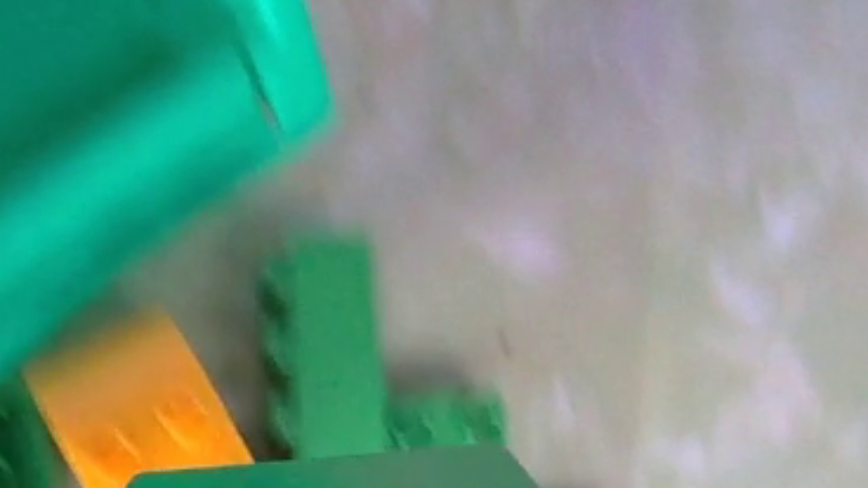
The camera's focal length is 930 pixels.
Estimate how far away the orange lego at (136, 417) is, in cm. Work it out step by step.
Physical size ≈ 3.2 cm
Edges: (63, 456), (209, 379)
Apparent size = √((209 − 63)² + (456 − 379)²) = 165 px
Depth = focal length × physical size ÷ apparent size = 930 × 3.2 ÷ 165 = 18.0 cm
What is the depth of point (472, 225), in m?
0.24
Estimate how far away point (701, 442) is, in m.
0.24
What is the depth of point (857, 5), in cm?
26.9
